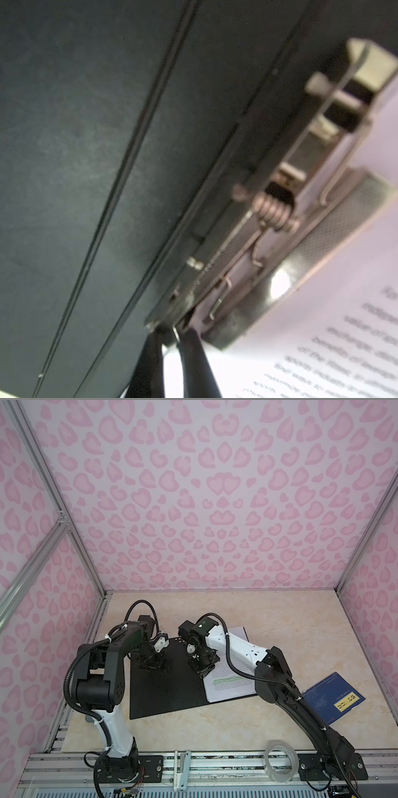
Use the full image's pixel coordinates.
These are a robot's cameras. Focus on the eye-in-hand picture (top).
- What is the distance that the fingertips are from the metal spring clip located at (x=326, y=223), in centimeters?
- The gap is 6.6 centimeters.
